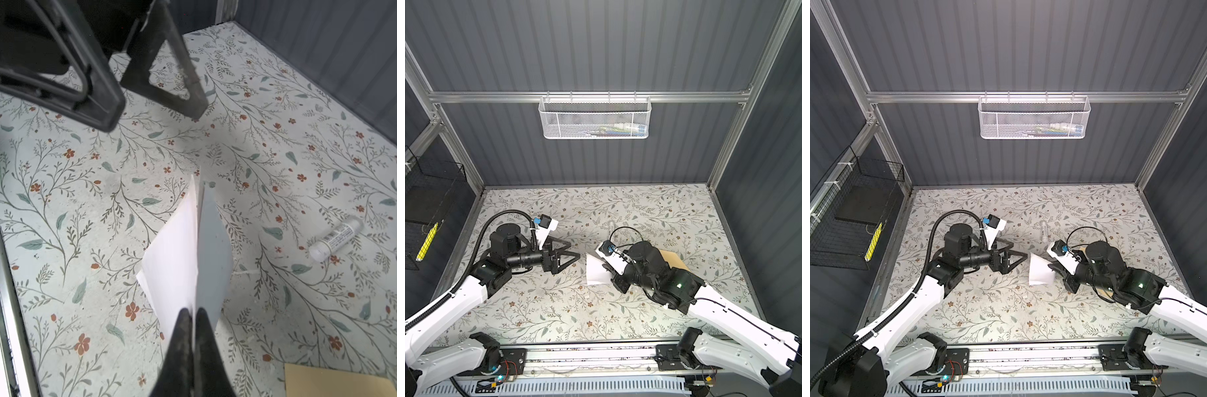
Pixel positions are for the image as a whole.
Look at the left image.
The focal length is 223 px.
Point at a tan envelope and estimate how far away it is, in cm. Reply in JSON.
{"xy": [334, 381], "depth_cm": 26.6}
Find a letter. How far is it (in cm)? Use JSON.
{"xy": [179, 254], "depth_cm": 11.3}
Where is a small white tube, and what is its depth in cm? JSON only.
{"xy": [334, 239], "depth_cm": 33.1}
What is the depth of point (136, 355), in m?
0.27
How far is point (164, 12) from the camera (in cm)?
15.8
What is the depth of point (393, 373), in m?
0.28
